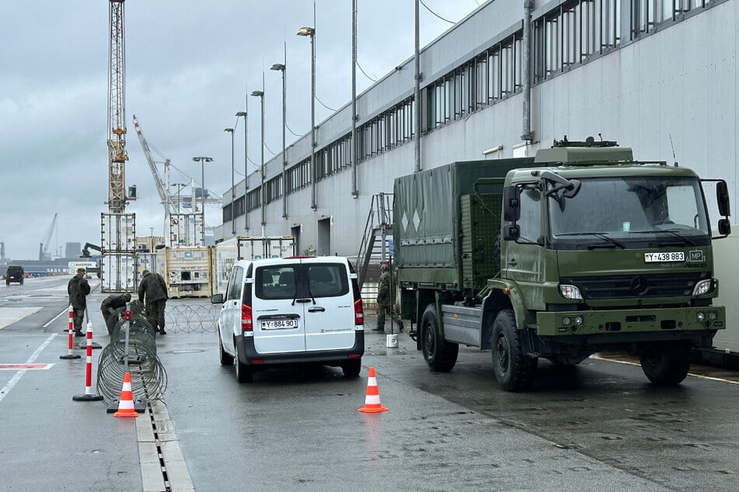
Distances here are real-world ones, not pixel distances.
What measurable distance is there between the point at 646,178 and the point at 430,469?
6.07 meters

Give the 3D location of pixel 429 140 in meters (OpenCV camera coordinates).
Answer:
(2.35, -4.14, 41.19)

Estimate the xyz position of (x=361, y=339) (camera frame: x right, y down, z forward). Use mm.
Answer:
(-117, 1415, 15844)

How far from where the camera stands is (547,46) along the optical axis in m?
29.2

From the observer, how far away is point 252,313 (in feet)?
50.5

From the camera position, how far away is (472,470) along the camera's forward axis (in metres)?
8.53

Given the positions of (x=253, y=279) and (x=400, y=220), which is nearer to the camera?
(x=253, y=279)

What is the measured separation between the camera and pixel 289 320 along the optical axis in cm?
1550

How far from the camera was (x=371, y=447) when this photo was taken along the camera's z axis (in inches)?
385

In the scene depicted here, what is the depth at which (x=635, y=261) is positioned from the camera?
500 inches

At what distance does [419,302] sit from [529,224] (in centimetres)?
464

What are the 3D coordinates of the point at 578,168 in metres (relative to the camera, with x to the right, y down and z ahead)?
(2.66, -0.98, 13.36)

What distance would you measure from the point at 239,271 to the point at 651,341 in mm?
6795

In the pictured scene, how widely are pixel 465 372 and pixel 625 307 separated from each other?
4.41m

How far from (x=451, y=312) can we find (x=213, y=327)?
15.5 meters

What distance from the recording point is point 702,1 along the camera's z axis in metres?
20.8

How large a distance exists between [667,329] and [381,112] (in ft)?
122

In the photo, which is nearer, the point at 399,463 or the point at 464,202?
the point at 399,463

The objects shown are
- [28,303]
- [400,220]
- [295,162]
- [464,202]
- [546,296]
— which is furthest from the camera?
[295,162]

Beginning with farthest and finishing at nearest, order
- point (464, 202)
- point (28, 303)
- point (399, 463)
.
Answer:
1. point (28, 303)
2. point (464, 202)
3. point (399, 463)

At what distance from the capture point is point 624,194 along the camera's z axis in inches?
513

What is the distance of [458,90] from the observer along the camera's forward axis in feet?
124

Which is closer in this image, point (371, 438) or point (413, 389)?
point (371, 438)
